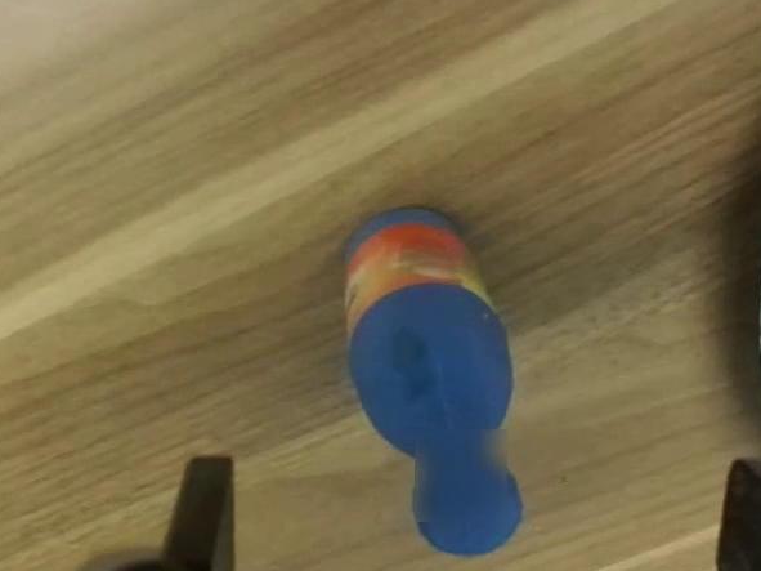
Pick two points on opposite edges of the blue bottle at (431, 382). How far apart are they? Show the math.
Actual size ≈ 3.1 cm
Endpoints: (357, 395), (513, 369)
Apparent size = sqrt((513 - 357)^2 + (395 - 369)^2) = 158 px
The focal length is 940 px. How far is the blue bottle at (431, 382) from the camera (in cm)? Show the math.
Depth = focal length * actual size / apparent size = 940 * 3.1 / 158 = 18.4 cm
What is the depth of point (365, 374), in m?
0.187
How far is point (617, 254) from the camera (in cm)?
24.7
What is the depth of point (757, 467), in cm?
15.1
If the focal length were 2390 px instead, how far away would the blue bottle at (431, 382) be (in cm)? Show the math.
Depth = focal length * actual size / apparent size = 2390 * 3.1 / 158 = 46.9 cm
